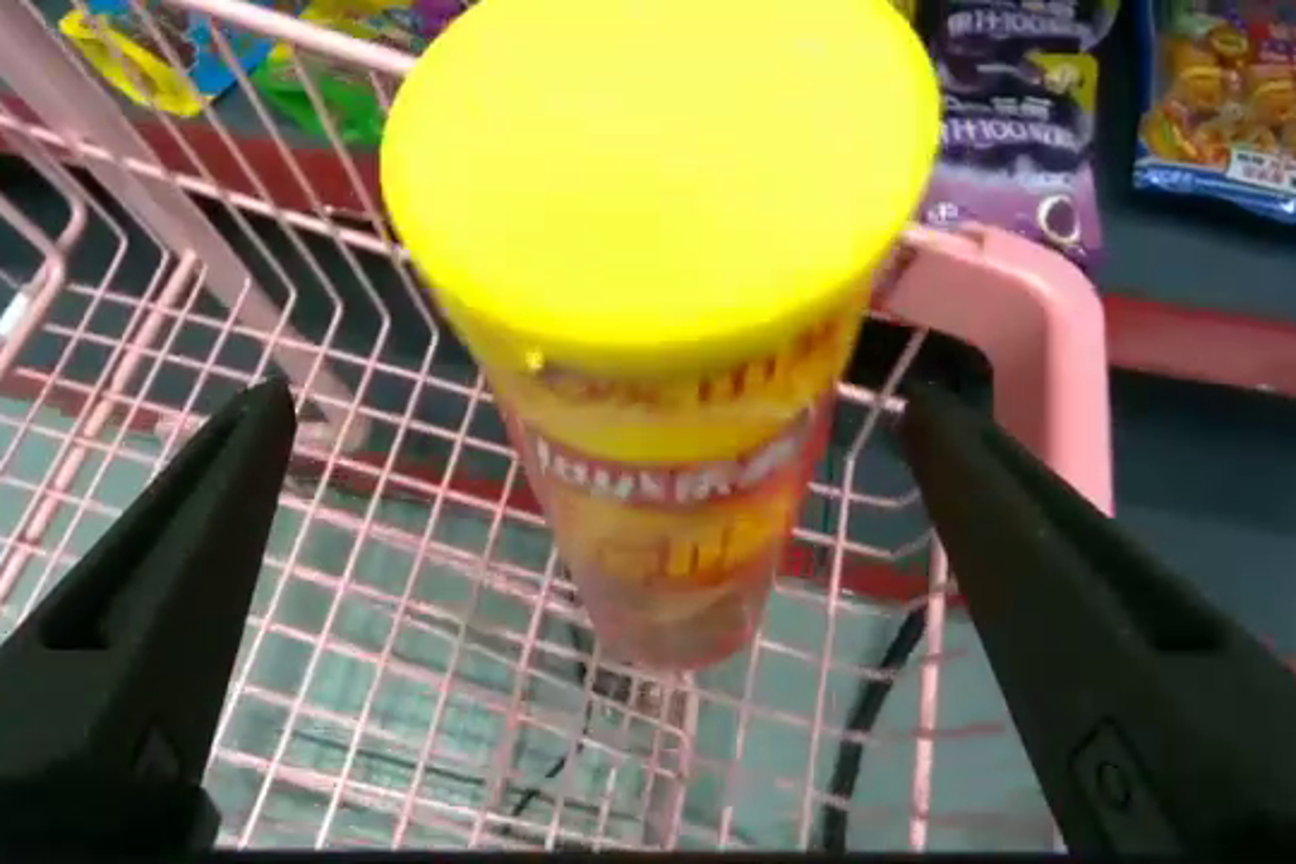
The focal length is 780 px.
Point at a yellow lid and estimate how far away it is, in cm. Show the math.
Pixel: (658, 154)
Edges: (382, 186), (922, 186)
Size in pixels = 922 - 382 = 540 px
True size ≈ 7.1 cm
Distance = focal length · true size / size in pixels = 780 · 7.1 / 540 = 10.3 cm
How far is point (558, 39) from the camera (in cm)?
11.2
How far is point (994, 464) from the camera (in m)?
0.11
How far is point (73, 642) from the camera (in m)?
0.08
